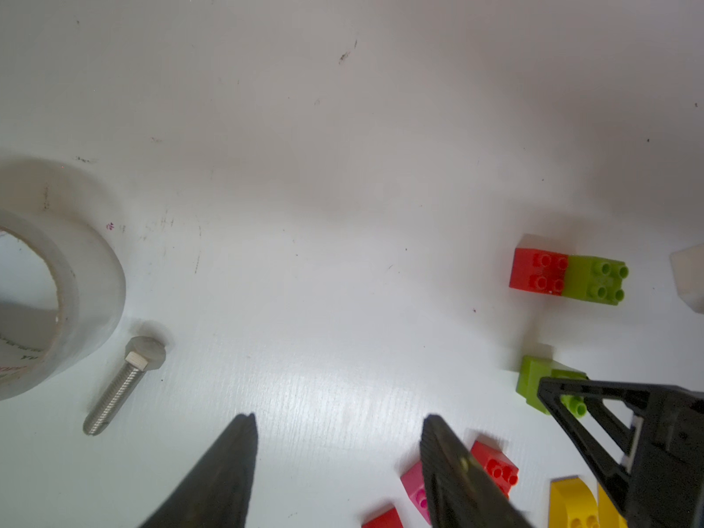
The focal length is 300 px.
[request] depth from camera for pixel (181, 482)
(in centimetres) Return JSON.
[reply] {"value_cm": 6}
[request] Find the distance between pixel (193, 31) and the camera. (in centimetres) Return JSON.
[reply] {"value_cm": 19}
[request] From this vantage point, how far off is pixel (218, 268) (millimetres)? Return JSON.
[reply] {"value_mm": 204}
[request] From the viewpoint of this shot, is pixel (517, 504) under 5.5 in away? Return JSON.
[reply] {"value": false}
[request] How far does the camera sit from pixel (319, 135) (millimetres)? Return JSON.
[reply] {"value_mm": 213}
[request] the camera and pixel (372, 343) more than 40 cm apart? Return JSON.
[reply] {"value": false}
